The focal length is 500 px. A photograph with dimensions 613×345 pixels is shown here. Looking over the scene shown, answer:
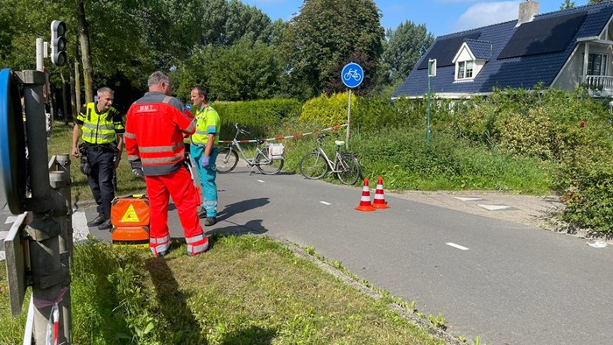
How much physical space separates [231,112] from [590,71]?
21.7 metres

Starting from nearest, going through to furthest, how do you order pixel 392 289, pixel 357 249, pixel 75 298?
pixel 75 298 → pixel 392 289 → pixel 357 249

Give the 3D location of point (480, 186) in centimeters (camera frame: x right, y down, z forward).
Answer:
(400, 31, 1145)

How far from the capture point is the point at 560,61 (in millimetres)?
24281

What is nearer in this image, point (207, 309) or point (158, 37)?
point (207, 309)

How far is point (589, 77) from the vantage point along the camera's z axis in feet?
84.1

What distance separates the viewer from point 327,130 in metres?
17.4

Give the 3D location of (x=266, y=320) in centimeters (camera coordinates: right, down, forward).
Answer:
(-32, 119, 399)

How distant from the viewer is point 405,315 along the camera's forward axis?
165 inches

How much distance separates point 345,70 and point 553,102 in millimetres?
6883

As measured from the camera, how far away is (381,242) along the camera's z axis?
6.70 meters

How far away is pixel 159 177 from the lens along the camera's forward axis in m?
5.42

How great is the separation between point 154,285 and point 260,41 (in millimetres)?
56922

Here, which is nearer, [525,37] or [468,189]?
[468,189]

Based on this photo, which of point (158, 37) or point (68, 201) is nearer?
point (68, 201)

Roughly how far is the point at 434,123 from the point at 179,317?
12870 mm

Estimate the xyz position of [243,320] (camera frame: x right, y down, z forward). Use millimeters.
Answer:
(-503, 1186, 3996)

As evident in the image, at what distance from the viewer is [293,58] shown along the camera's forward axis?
46.9 meters

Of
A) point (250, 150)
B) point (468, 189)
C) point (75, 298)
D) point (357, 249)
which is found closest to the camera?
point (75, 298)

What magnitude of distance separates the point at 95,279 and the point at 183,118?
190 cm

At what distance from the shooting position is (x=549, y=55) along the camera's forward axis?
2531 centimetres

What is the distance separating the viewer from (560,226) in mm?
7711

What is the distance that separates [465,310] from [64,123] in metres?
37.6
